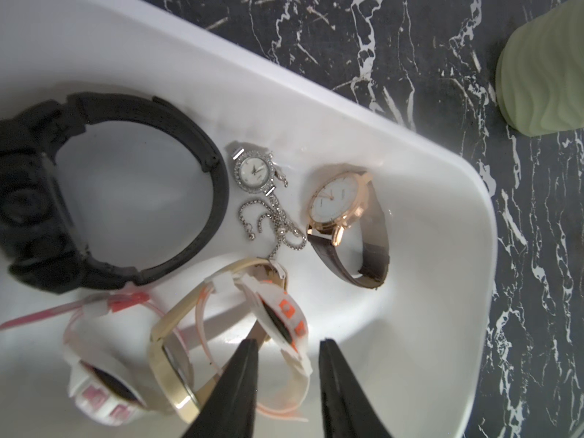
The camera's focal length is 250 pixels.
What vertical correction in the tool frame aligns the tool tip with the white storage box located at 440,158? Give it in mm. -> 57 millimeters up
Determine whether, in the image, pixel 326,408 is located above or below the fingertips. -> below
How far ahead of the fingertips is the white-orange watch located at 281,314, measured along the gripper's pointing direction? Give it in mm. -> 17 millimeters
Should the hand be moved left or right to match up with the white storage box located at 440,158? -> right
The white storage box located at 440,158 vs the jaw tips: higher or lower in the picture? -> higher
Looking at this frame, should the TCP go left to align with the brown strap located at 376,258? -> no
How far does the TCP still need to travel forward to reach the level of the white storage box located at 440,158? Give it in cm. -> 5.4 centimeters
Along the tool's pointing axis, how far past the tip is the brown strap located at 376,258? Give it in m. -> 0.074 meters
